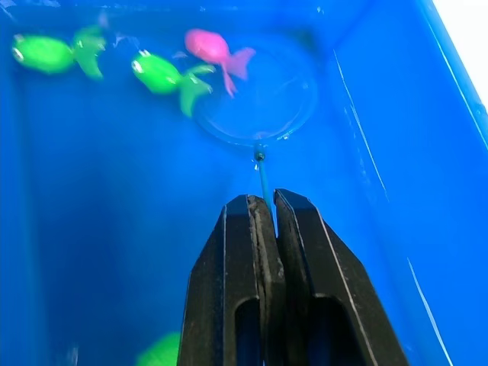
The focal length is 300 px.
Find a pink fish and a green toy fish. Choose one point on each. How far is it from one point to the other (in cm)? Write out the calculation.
Pink fish: pixel (206, 45), depth ≈ 15.9 cm
Green toy fish: pixel (162, 78), depth ≈ 14.8 cm
Gap in the image plane ≈ 3.0 cm
Depth gap = 15.9 − 14.8 = 1.1 cm
Distance = √(gap in the image plane² + depth gap²) = √(3.0² + 1.1²) = 3.2 cm
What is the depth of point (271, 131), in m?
0.165
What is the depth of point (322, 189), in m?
0.165
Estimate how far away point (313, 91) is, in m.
0.181
